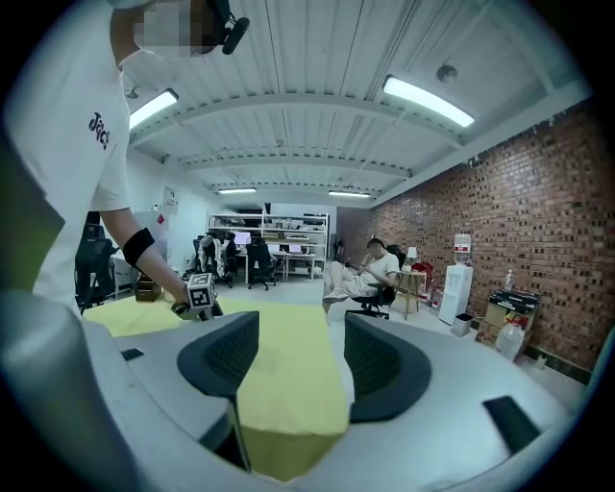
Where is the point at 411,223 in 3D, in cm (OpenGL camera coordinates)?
(235.1, 43.9, -274.2)

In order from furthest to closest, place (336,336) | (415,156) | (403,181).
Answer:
(403,181), (415,156), (336,336)

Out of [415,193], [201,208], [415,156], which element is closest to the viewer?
[415,156]

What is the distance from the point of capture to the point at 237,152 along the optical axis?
8.350 feet

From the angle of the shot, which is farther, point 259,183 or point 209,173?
point 259,183

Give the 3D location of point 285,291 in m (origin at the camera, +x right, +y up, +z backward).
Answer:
(-0.385, -1.010, -2.943)

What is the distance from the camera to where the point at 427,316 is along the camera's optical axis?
169.3 cm

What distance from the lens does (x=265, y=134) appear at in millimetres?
2059

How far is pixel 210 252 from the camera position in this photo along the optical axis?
260.1cm

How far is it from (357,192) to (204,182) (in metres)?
4.355

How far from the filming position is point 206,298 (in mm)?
349

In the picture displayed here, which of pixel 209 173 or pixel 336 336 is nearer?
pixel 336 336

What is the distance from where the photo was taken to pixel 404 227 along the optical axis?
3.005m

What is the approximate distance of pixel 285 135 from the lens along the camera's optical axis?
83.32 inches

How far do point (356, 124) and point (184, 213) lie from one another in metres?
4.068

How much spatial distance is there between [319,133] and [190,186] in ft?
11.037

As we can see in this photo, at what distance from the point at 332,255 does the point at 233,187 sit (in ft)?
13.731

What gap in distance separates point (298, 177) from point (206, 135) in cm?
239.0

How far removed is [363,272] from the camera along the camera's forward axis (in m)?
1.883

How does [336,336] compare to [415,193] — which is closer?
[336,336]

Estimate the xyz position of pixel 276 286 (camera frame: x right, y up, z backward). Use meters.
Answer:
(-0.634, -0.984, -3.186)

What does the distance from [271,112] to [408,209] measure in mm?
3265

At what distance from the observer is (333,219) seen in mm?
5243
